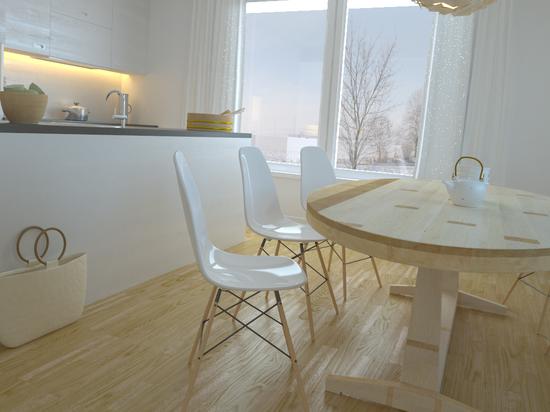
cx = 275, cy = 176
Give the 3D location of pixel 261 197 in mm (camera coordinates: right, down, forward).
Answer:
(-76, 117, 2633)

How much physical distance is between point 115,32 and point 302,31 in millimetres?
2062

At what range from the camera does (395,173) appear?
4721 millimetres

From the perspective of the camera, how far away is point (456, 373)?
80.9 inches

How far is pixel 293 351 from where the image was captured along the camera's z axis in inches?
65.3

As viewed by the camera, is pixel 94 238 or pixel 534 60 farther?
pixel 534 60

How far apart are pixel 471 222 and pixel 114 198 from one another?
187 cm

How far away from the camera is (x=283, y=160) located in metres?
5.21

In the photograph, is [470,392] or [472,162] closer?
[470,392]

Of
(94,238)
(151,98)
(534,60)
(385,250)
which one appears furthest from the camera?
(151,98)

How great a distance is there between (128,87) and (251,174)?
389 cm

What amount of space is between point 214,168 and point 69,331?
1.66 metres

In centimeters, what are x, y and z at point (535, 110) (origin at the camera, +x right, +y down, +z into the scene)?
(225, -57, 411)

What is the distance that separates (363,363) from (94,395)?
43.6 inches

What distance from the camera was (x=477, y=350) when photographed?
2304mm

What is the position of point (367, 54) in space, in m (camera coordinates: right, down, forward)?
(0.92, -1.22, 4.76)

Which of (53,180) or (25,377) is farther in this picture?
(53,180)

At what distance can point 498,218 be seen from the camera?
176 cm

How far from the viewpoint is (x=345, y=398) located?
1.81 metres

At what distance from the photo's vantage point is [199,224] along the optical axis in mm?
1863

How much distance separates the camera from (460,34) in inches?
167

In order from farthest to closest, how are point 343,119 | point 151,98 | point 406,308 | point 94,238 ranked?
point 151,98
point 343,119
point 406,308
point 94,238

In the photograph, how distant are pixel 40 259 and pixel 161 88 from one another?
3.90 meters
